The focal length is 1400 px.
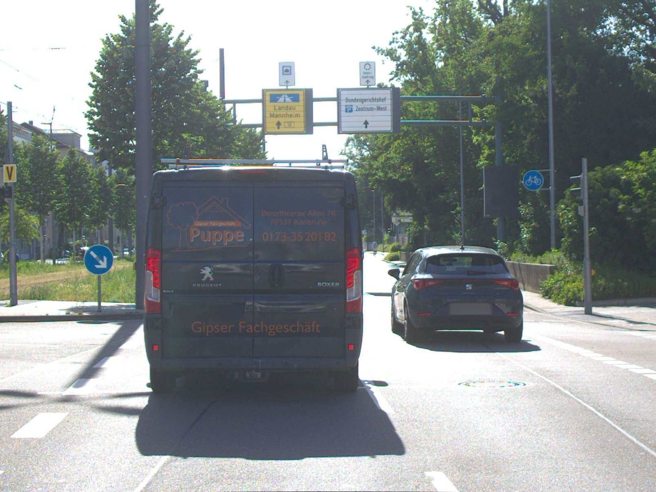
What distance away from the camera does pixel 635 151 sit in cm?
4209

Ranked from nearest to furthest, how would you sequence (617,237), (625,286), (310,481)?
1. (310,481)
2. (625,286)
3. (617,237)

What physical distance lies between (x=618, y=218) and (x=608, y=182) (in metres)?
1.19

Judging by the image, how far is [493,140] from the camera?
194 feet

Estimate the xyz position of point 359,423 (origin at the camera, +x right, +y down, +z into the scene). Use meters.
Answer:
(0.25, 1.42, 11.33)

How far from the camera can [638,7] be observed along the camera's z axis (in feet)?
168

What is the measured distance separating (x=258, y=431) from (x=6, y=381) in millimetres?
4544

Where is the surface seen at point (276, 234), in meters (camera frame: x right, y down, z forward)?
(-0.45, -0.10, 12.47)

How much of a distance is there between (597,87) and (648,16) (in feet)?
42.1

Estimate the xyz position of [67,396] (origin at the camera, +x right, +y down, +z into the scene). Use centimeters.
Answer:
(-245, 141, 1323)

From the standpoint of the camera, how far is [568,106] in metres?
44.1

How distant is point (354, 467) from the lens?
938 cm

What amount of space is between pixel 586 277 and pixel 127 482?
2805 cm

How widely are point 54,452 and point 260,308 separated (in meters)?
3.10

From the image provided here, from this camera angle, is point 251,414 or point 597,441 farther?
point 251,414

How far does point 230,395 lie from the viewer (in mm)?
13234

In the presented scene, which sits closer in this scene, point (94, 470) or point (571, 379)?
point (94, 470)

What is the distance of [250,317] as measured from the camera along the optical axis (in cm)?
1241

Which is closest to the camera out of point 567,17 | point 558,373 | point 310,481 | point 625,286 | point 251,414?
point 310,481

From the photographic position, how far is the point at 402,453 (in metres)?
9.90

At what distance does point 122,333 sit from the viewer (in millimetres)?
22210

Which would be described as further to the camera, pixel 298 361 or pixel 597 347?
pixel 597 347

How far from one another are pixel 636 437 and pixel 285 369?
3252 mm
